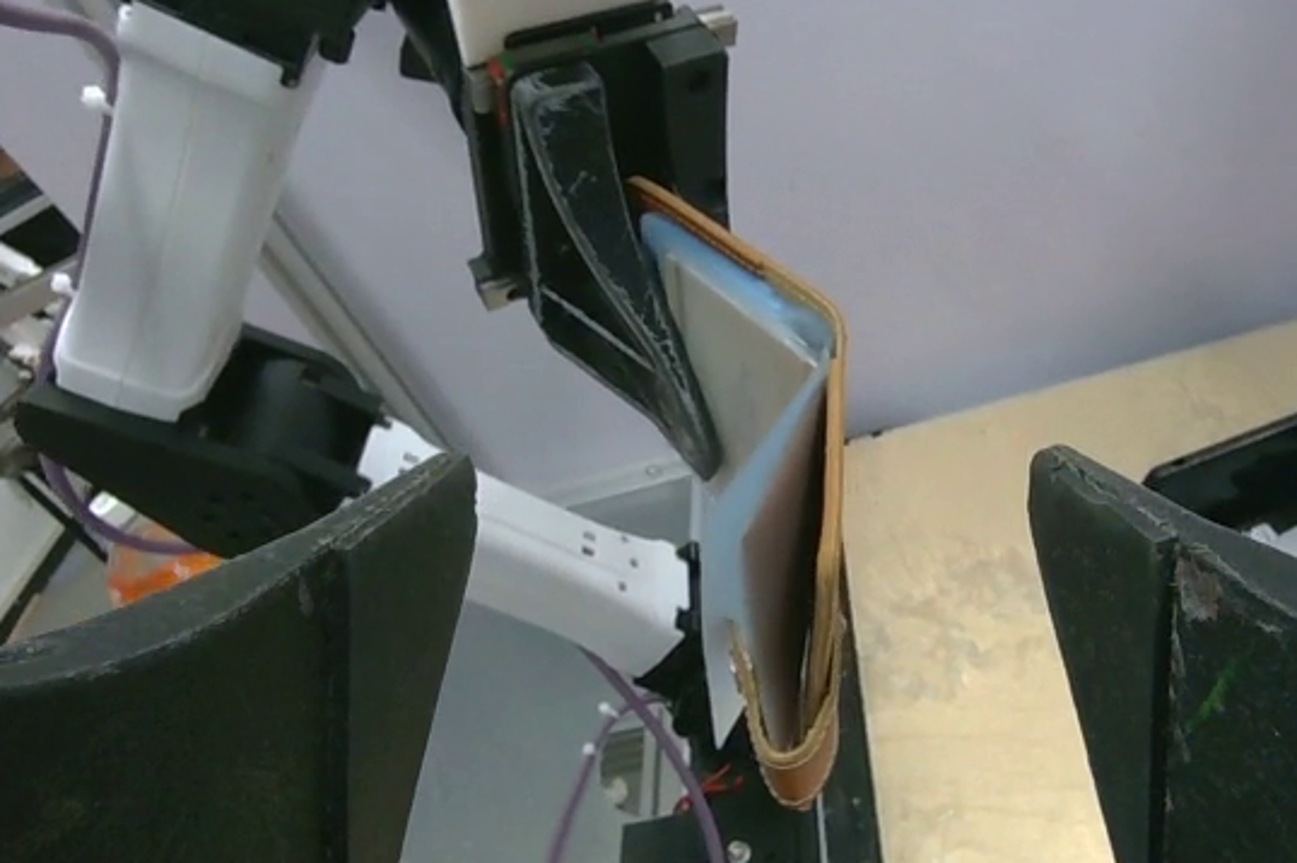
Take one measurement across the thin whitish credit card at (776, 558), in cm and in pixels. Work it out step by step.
True size: about 11.2 cm
Edge pixels: (734, 263), (801, 724)
Apparent size = sqrt((801 - 734)^2 + (724 - 263)^2) = 466 px
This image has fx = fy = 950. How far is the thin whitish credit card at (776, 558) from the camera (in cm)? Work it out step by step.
Distance = focal length * true size / apparent size = 950 * 11.2 / 466 = 22.8 cm
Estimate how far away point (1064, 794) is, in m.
0.540
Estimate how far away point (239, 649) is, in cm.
8.2
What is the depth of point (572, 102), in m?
0.243
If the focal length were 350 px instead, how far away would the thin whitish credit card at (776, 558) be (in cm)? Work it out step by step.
Distance = focal length * true size / apparent size = 350 * 11.2 / 466 = 8.4 cm
